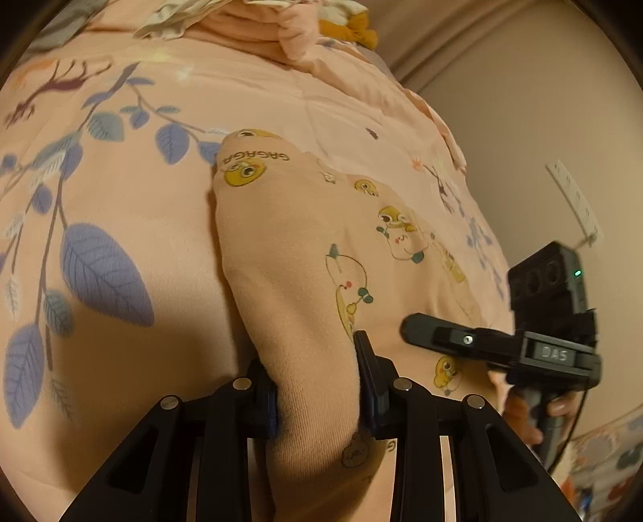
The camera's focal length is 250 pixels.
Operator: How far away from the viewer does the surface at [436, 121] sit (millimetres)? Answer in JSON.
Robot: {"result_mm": 566}
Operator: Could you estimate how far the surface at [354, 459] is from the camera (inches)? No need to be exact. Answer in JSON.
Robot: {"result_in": 3}
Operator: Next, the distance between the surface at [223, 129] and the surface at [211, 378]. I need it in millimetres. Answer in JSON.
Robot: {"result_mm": 165}
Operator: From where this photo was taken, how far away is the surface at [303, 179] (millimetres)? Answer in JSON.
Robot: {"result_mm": 116}
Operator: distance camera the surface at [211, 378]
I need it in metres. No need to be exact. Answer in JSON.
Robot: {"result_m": 0.08}
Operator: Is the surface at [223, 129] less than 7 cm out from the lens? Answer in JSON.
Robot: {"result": false}
